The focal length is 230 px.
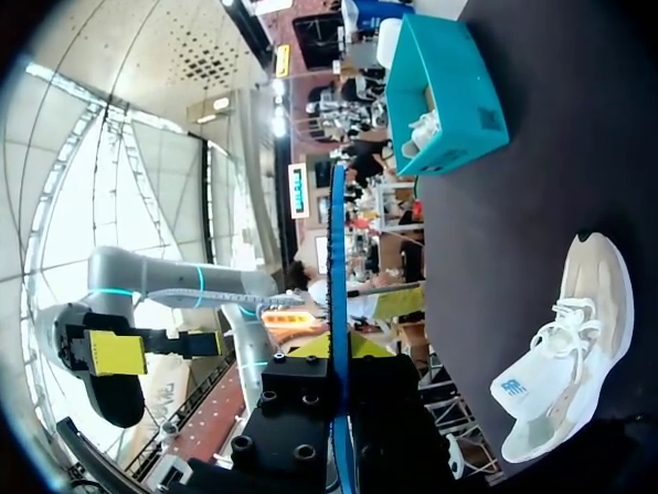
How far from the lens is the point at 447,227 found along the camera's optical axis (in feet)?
2.075

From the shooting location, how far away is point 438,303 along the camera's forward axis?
2.448 ft

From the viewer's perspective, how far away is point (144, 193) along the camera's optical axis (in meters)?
3.554

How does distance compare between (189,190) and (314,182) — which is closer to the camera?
(189,190)

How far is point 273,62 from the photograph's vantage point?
464.8 cm

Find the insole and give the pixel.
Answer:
[337,308]

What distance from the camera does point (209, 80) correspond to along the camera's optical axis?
424.3 cm

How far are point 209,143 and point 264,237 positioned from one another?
322.8 centimetres

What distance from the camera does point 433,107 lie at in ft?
1.872

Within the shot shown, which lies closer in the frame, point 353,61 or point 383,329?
point 353,61

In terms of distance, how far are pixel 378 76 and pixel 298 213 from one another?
4516 millimetres

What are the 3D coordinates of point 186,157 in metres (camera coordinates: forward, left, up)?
(4.702, 3.585, 2.209)

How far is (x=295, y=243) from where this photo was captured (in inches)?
285.51

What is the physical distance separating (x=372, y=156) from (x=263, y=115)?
4.557 metres

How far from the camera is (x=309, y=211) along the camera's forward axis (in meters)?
6.676

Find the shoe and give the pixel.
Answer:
[569, 353]

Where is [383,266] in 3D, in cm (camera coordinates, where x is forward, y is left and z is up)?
(272.2, -65.1, -23.7)

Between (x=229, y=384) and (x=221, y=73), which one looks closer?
(x=229, y=384)

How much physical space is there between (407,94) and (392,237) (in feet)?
7.064
